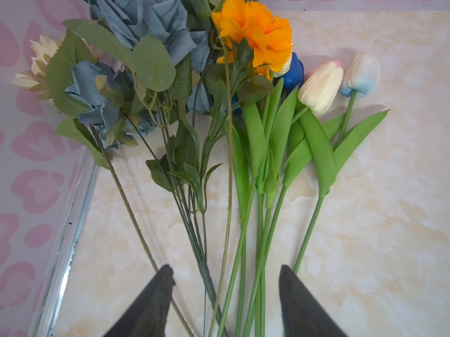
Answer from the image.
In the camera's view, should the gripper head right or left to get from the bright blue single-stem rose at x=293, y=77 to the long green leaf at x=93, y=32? left
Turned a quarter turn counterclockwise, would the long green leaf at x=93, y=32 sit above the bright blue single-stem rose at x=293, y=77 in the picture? no
